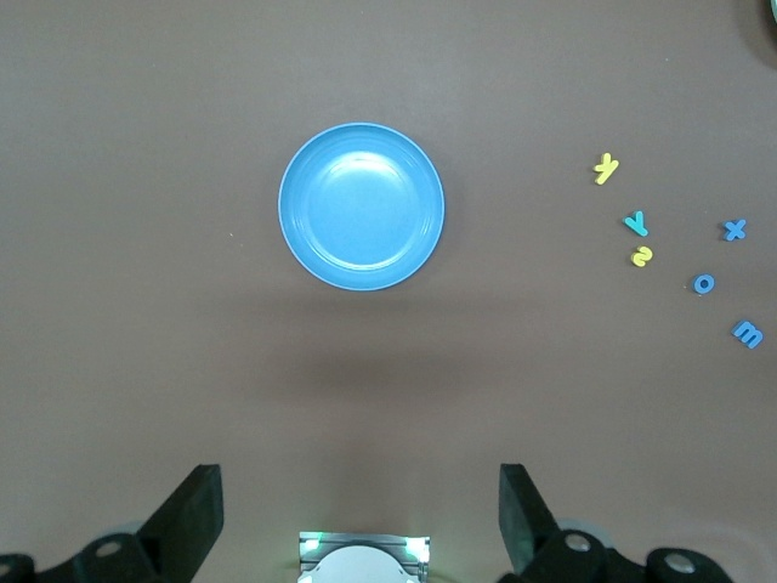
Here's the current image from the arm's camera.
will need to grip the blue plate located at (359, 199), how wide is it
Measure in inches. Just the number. 7.7
